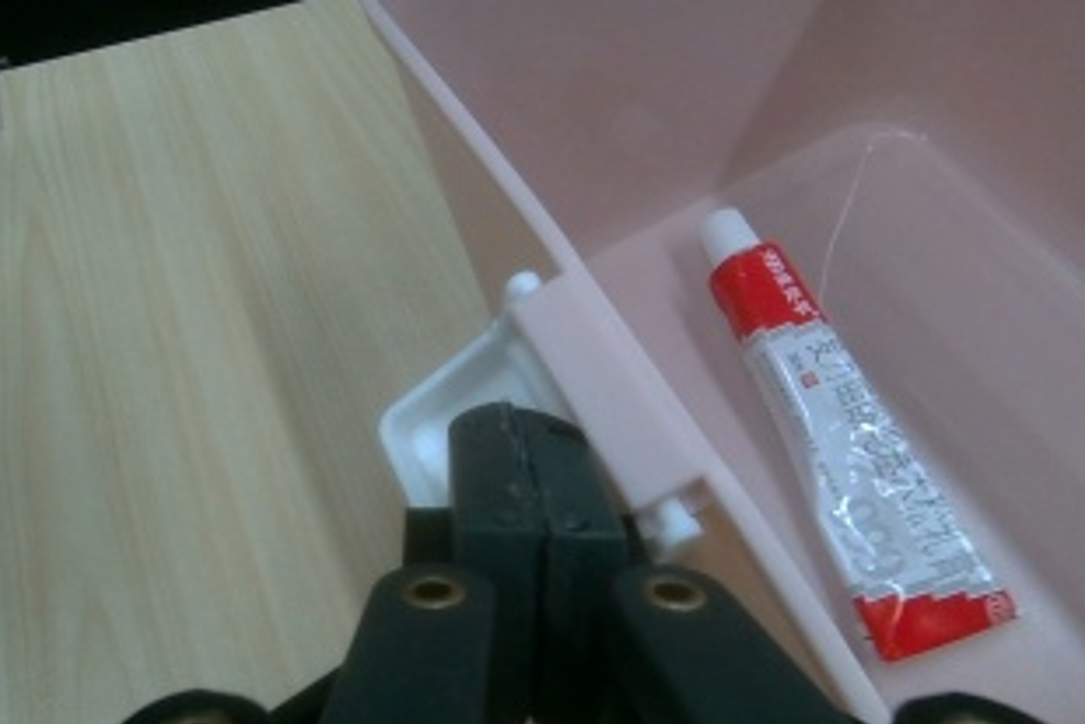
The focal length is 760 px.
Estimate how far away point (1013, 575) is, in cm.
20.2
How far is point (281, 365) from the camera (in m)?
0.235
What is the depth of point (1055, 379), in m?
0.216
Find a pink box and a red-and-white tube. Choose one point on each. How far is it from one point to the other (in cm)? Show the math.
Pink box: at (1030, 264), depth ≈ 22.4 cm
Red-and-white tube: at (848, 463), depth ≈ 20.0 cm
Offset in the image plane ≈ 8.9 cm
Depth offset = 22.4 - 20.0 = 2.4 cm
Total distance = sqrt(offset in the image plane^2 + depth offset^2) = sqrt(8.9^2 + 2.4^2) = 9.2 cm
